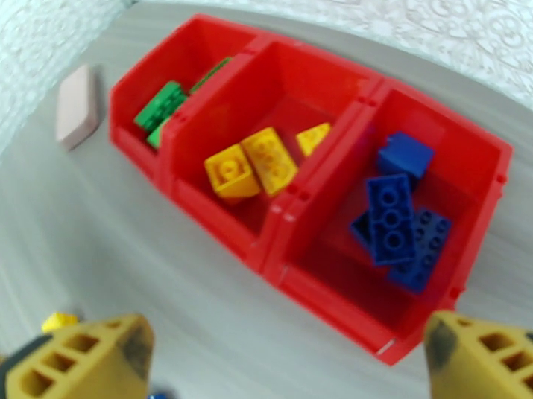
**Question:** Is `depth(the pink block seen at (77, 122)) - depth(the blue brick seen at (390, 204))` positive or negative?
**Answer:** positive

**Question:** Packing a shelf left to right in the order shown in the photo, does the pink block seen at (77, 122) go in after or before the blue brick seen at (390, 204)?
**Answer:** before

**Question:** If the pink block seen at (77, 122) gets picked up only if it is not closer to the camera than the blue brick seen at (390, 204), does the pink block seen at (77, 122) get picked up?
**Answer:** yes

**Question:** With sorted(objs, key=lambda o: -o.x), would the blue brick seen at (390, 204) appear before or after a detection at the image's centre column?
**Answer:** before

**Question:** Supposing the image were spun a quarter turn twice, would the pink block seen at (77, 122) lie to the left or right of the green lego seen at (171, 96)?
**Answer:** right

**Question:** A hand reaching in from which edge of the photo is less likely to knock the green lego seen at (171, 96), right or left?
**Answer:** right

